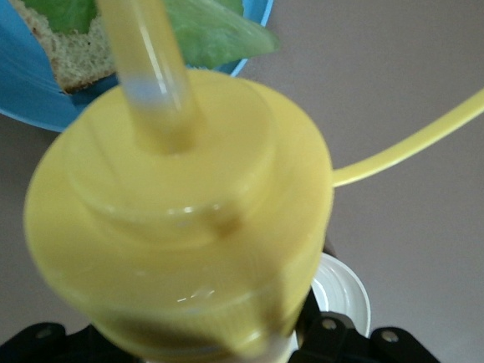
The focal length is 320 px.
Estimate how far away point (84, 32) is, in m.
0.174
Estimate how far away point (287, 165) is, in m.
0.083
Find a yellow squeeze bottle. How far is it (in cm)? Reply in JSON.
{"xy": [182, 224], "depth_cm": 6.8}
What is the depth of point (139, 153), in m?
0.074
